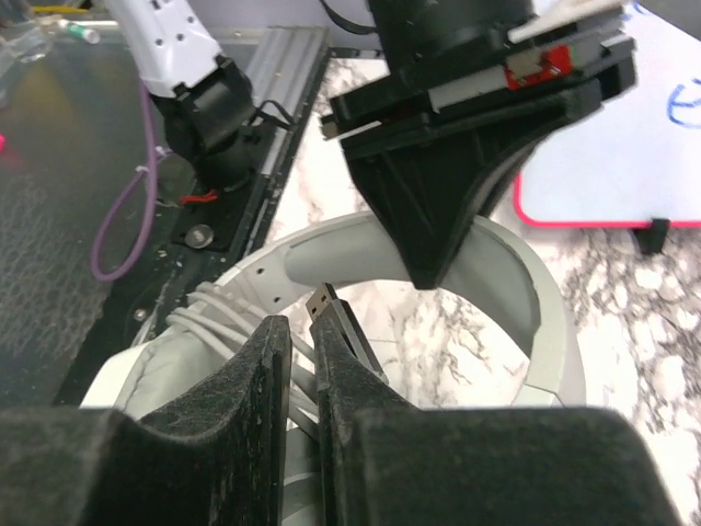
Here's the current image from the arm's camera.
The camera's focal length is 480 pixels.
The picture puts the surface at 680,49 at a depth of 40 cm.
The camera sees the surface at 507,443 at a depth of 3 cm.
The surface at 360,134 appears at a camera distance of 20 cm.
